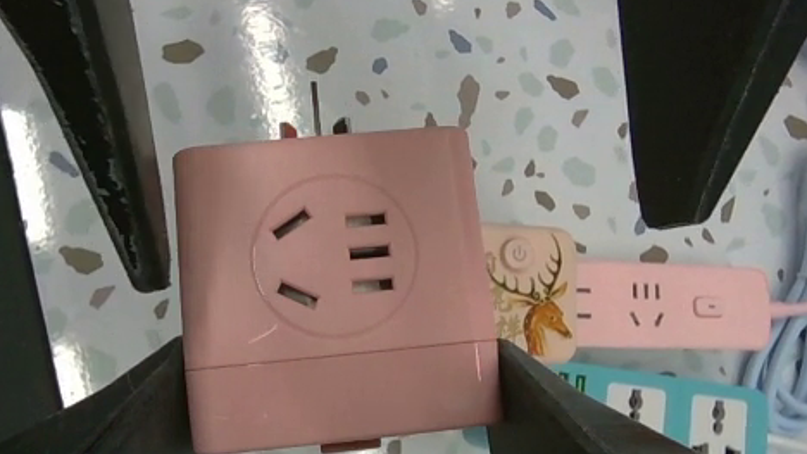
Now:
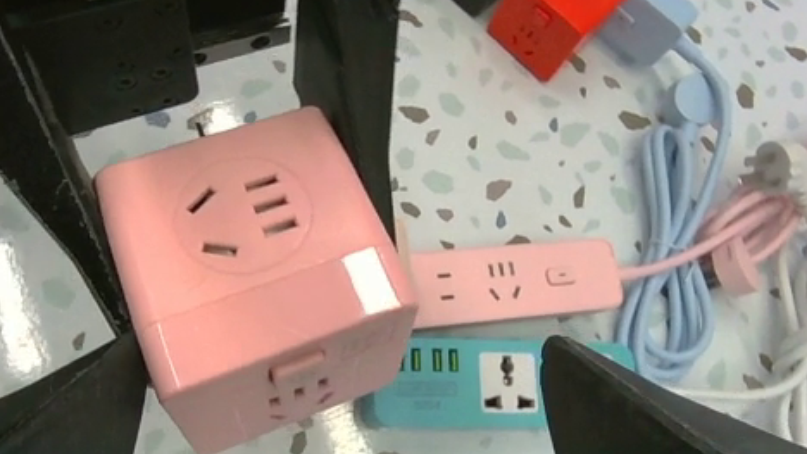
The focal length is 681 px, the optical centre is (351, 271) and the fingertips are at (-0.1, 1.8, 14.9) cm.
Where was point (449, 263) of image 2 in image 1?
[590, 276]
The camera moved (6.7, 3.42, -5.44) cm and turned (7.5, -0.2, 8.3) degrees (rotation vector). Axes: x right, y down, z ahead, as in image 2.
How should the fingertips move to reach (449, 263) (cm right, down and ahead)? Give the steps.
In image 1: (590, 276)
Lens distortion: small
With the camera's turn undone = (590, 276) rotated by (-7.5, 0.2, -8.3) degrees = (599, 330)
Disparity in x = 599 - 449 = 150 px
Pixels from centre = 599 - 351 = 248 px
Depth = (focal length × move right - pixels from centre × move ahead) / disparity = (681 × 6.7 - 248 × (-5.44)) / 150 = (4562.7 - (-1349.12)) / 150 = 5911.82 / 150 = 39.4 cm
Right of the camera = (x - centre x) × depth / focal length = (449 - 351) × 39.4 / 681 = 5.7 cm
Down from the camera = (y - centre y) × depth / focal length = (263 - 271) × 39.4 / 681 = -0.5 cm
Offset = (right, down, depth) - fingertips = (5.7, -0.5, 39.4) - (-0.1, 1.8, 14.9) = (5.8, -2.3, 24.5) cm
Between the fingers? no
